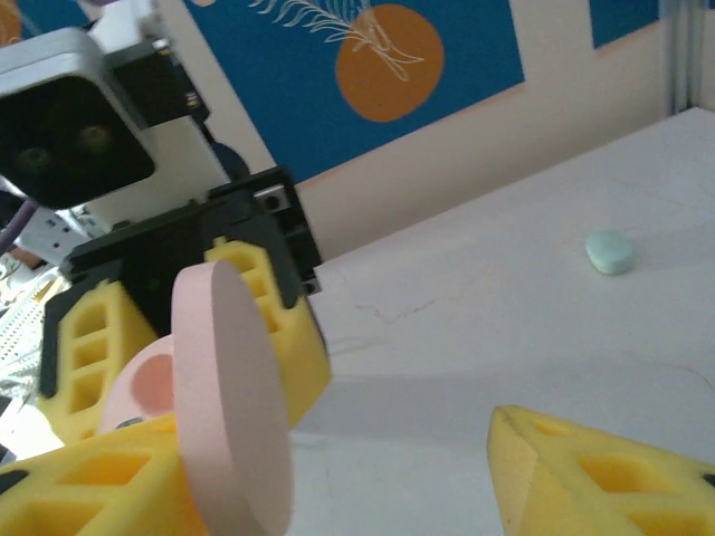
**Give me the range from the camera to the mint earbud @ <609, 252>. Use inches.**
19.3

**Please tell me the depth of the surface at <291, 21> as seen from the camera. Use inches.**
23.8

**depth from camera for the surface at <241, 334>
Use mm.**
86

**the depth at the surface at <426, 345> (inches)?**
20.8

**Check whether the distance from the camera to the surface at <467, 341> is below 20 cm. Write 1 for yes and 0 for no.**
0

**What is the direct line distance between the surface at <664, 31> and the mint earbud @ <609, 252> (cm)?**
41.6

